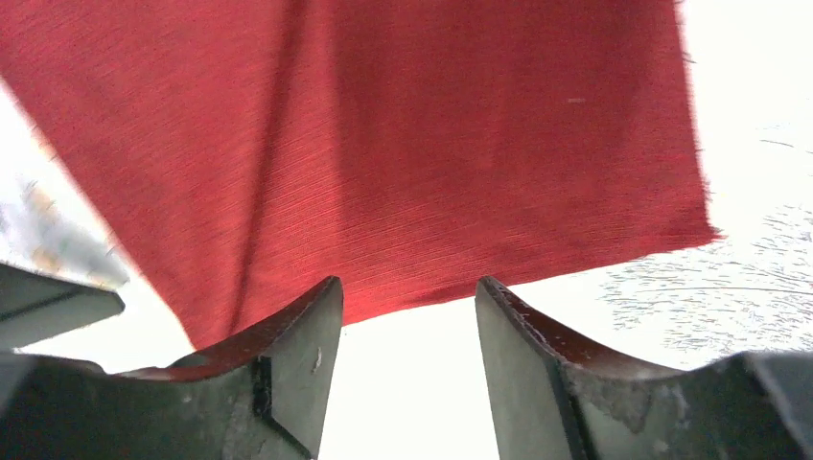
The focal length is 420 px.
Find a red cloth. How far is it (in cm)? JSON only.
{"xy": [410, 146], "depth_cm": 16.0}
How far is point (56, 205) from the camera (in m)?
0.22
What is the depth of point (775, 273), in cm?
15.8
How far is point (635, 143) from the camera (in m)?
0.14
